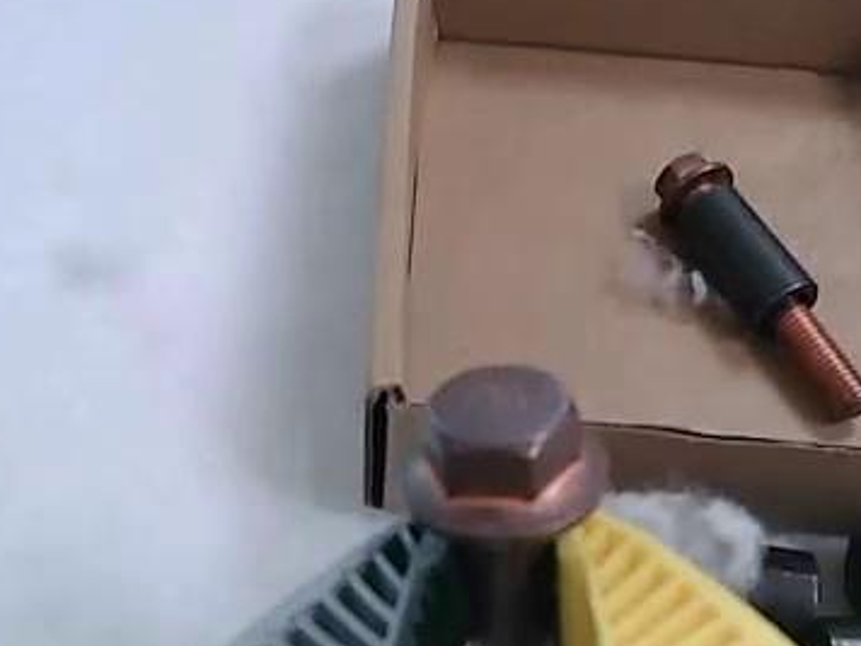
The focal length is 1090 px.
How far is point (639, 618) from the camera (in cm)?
10.5
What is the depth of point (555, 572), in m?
0.119
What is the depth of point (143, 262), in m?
0.256
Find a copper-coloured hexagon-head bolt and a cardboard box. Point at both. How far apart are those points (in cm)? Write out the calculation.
Copper-coloured hexagon-head bolt: pixel (731, 245), depth ≈ 27.0 cm
Cardboard box: pixel (571, 52), depth ≈ 32.6 cm
Difference in the image plane ≈ 7.2 cm
Depth difference = 32.6 - 27.0 = 5.6 cm
Straight-line distance = √(difference in the image plane² + depth difference²) = √(7.2² + 5.6²) = 9.1 cm
